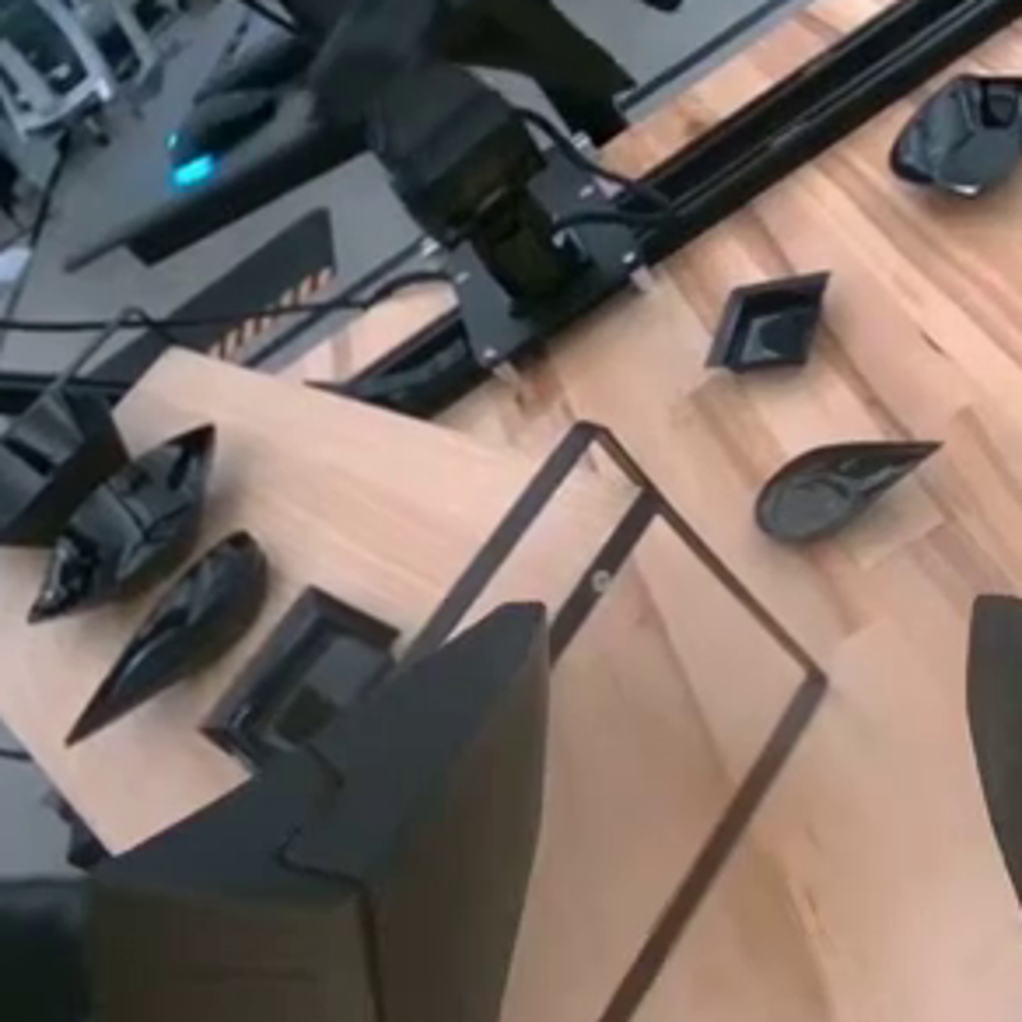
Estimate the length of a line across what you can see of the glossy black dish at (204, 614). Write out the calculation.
Real size ≈ 9.6 cm
Edge pixels: (74, 744), (264, 554)
Size in pixels = √((264 - 74)² + (744 - 554)²) = 269 px
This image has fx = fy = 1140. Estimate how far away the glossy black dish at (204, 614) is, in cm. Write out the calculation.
Distance = focal length × real size / size in pixels = 1140 × 9.6 / 269 = 40.7 cm
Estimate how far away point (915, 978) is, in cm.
38.1
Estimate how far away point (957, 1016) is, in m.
0.367
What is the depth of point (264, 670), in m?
0.399
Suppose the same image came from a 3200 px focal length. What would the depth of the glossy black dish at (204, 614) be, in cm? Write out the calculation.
Distance = focal length × real size / size in pixels = 3200 × 9.6 / 269 = 114.2 cm
